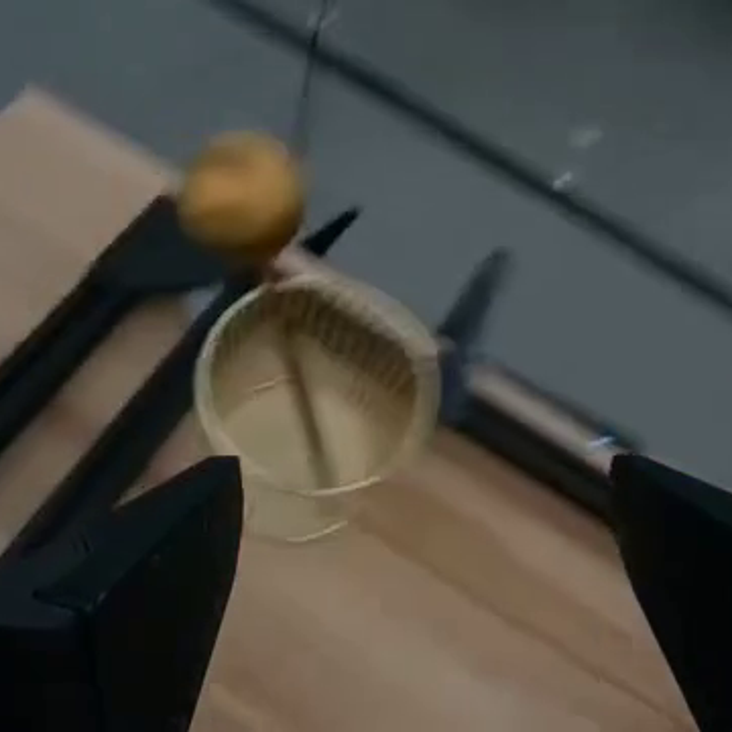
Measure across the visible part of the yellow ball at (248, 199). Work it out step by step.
True size ~ 3.9 cm
Opposite edges: (194, 158), (295, 234)
Size in pixels = sqrt((295 - 194)**2 + (234 - 158)**2) = 126 px
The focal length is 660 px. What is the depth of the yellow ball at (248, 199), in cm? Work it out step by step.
Distance from the camera = focal length * true size / size in pixels = 660 * 3.9 / 126 = 20.4 cm
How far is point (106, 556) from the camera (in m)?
0.07
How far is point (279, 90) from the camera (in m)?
1.48
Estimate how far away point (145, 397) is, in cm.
29.5
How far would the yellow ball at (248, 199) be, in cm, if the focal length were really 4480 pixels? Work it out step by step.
Distance from the camera = focal length * true size / size in pixels = 4480 * 3.9 / 126 = 138.7 cm
